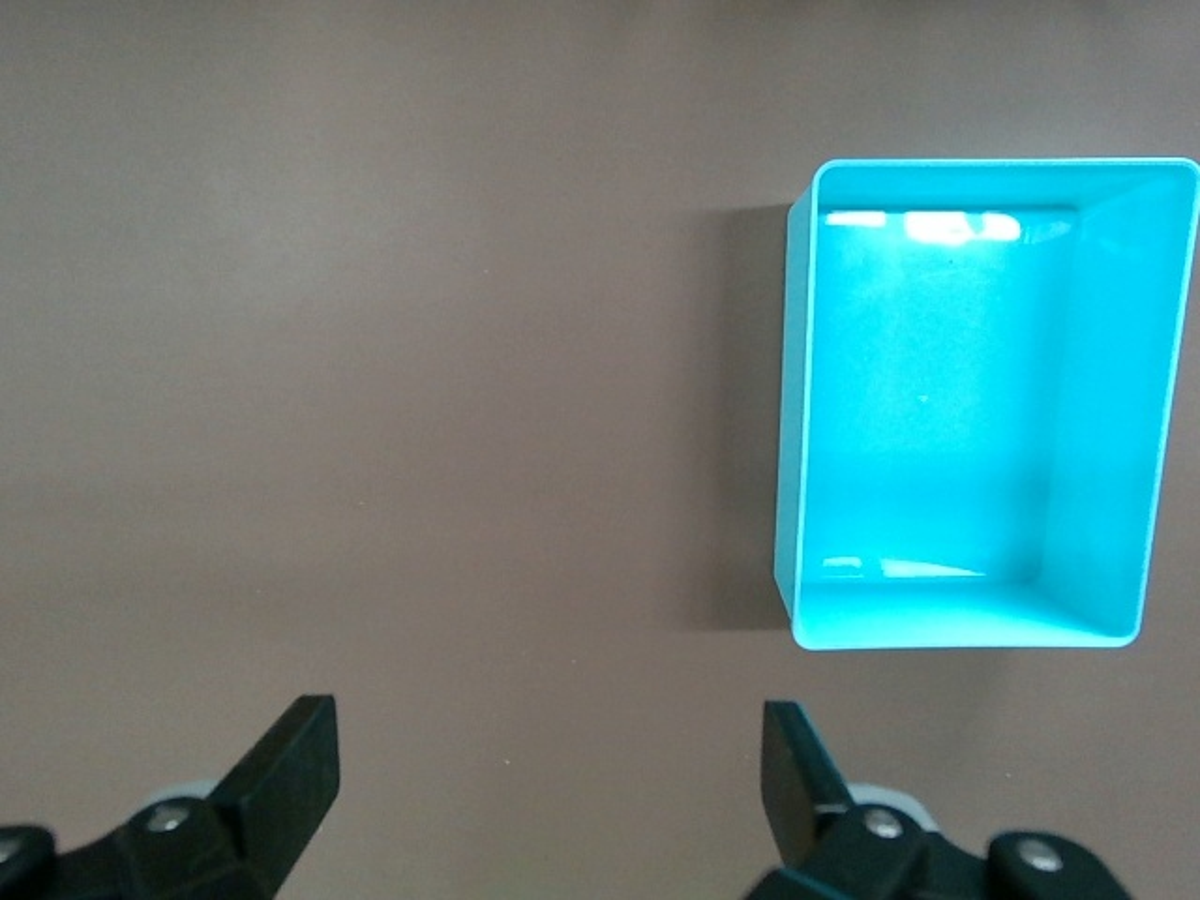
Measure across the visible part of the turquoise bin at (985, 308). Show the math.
True size ≈ 31.7 cm
Edge pixels: (976, 646), (994, 161)
Apparent size = √((994 - 976)² + (646 - 161)²) = 485 px
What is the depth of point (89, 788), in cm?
62.9
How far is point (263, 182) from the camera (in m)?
0.541
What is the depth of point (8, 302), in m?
0.556
